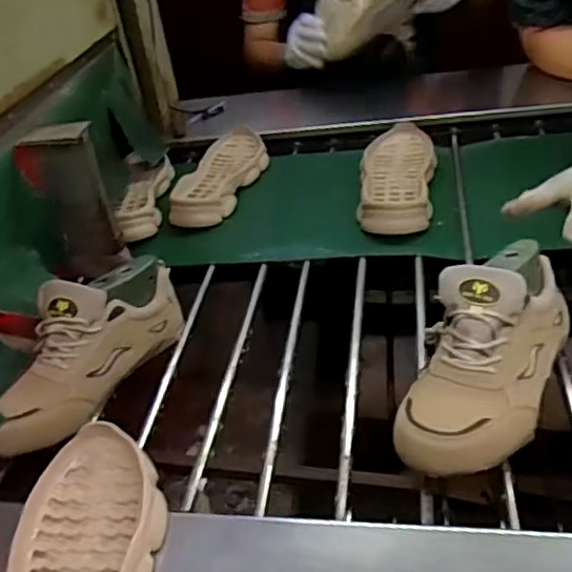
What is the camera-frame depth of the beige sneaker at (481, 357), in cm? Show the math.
Edges: (524, 239), (450, 475)
True span across the view ~ 23.1 cm
Span in the image = sqrt((524 - 450)**2 + (475 - 239)**2) = 247 px
Focal length ~ 650 px
Depth = focal length * true span / span in the image = 650 * 23.1 / 247 = 60.8 cm
